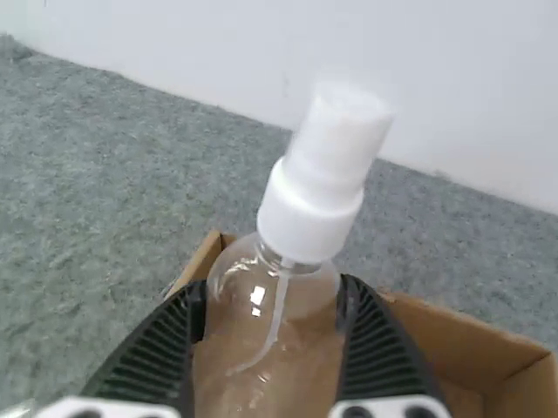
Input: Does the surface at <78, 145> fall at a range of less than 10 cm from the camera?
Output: no
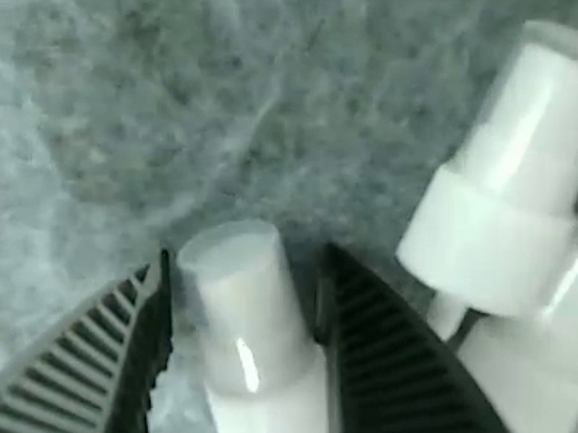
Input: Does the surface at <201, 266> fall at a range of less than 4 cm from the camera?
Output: no
